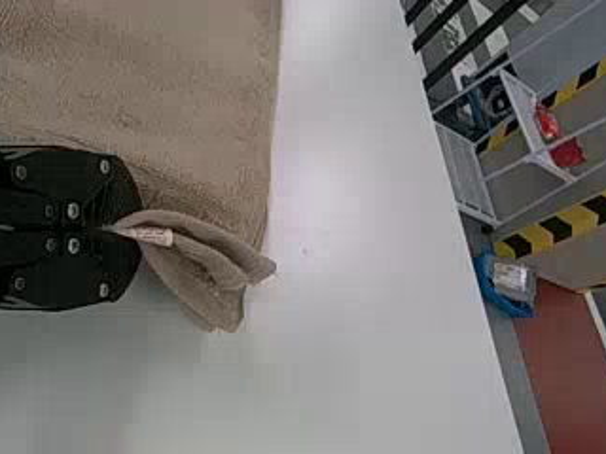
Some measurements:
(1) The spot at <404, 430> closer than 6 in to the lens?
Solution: no
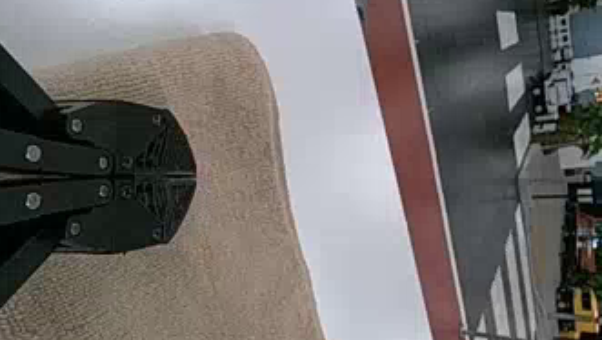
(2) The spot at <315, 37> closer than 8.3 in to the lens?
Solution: no
